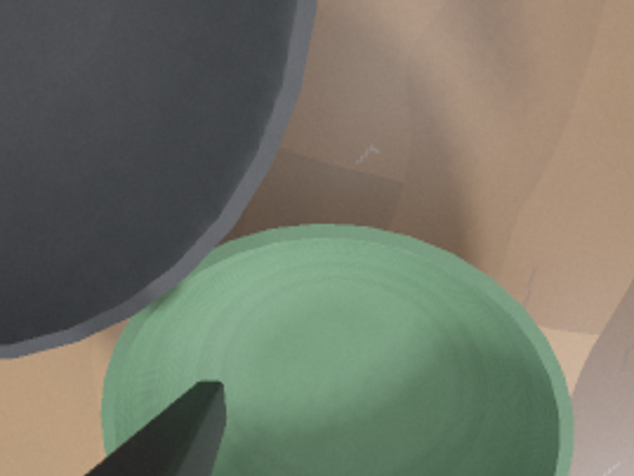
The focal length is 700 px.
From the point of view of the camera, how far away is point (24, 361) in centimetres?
19.2

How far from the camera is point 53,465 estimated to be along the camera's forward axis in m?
0.203

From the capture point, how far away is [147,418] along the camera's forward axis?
169 mm

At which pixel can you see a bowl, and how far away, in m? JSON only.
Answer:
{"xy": [354, 420], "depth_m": 0.182}

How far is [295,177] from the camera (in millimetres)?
165

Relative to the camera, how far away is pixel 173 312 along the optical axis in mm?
157

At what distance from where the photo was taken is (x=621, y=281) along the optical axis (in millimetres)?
165

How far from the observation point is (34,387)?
0.637 ft

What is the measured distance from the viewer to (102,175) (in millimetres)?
159

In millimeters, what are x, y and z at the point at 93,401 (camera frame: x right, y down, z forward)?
(-60, 45, 194)
